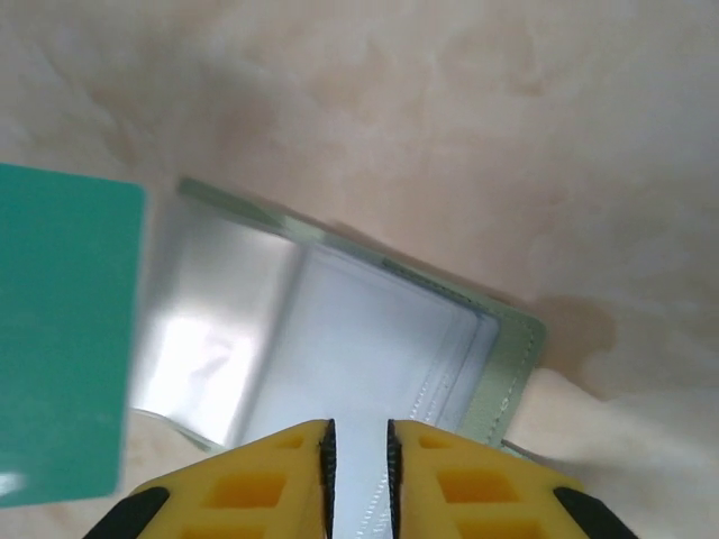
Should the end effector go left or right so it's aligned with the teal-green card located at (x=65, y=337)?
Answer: left
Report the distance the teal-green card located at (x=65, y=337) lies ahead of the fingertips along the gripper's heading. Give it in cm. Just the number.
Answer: 2.3
